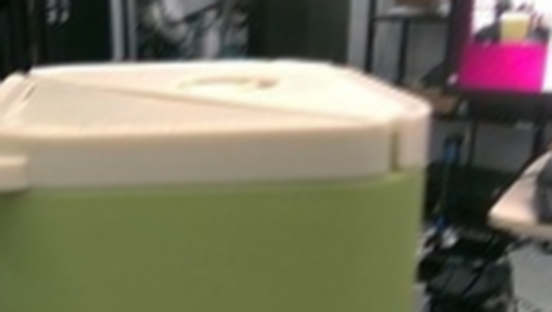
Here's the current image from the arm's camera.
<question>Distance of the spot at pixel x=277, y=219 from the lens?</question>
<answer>8.1 cm</answer>
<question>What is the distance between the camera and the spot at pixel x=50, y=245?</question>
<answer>7.7 cm</answer>
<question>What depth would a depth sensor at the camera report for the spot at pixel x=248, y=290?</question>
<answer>8.2 cm</answer>
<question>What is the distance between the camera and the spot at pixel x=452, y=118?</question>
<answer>284.6 cm</answer>
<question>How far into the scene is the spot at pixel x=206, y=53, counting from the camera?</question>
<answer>242.5 cm</answer>
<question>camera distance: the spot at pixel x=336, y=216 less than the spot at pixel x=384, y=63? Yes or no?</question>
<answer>yes</answer>
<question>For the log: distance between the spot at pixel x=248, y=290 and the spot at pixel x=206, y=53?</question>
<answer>238.2 cm</answer>
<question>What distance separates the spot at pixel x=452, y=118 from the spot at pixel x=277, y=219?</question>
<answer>284.2 cm</answer>
